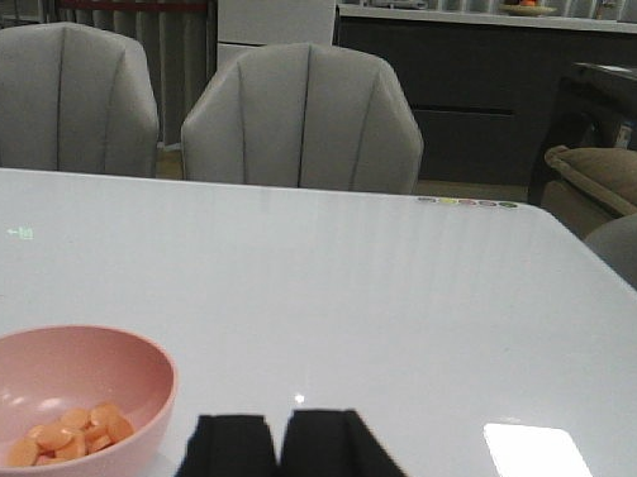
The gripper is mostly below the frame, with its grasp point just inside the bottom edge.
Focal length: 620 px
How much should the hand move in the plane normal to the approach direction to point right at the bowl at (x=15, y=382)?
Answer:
152 millimeters to the left, 112 millimeters down
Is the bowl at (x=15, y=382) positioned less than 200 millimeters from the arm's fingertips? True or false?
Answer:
false
